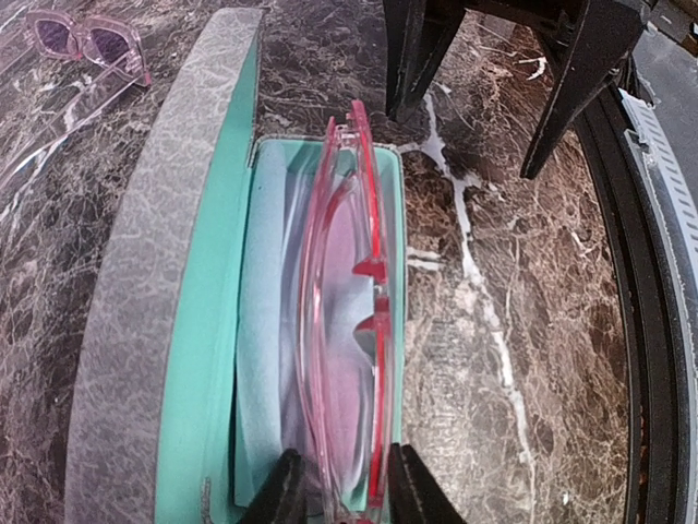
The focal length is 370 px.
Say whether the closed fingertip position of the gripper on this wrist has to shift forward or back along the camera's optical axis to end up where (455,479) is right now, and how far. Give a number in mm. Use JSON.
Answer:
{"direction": "forward", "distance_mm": 31}

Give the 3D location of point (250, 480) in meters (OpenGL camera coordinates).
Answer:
(-0.027, -0.065, -0.098)

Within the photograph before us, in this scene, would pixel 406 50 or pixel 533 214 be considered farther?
pixel 533 214

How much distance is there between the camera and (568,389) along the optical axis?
5.58 inches

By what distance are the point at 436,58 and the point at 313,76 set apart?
8.2 centimetres

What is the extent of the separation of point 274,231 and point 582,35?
0.417 feet

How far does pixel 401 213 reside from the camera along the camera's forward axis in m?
0.152

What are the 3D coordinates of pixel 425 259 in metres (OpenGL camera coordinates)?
(0.038, 0.002, -0.161)

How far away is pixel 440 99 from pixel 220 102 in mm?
170

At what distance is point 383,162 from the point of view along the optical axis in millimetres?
163

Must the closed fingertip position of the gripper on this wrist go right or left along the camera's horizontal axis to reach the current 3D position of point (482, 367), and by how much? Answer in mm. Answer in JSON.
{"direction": "right", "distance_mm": 56}

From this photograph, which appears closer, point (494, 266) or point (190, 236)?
point (190, 236)

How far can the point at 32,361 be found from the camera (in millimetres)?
121

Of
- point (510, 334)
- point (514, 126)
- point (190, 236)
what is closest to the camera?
point (190, 236)

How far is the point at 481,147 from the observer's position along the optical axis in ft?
0.641

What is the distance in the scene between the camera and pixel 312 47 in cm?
22.0

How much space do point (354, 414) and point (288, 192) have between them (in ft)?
0.272

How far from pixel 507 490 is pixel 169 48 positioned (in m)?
0.316

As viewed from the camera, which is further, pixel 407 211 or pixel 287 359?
pixel 407 211

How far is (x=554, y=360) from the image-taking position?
0.147m

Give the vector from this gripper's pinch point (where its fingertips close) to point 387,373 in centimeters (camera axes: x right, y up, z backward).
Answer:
(1.3, 1.9, -2.3)

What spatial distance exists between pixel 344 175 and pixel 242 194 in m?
0.040

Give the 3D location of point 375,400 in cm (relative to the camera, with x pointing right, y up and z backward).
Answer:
(1.1, -4.2, -11.0)

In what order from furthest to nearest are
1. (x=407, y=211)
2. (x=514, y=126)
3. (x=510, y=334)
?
(x=514, y=126)
(x=407, y=211)
(x=510, y=334)

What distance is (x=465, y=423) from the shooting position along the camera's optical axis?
0.133 meters

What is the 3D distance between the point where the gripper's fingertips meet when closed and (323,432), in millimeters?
16

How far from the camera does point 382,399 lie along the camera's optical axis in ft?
0.362
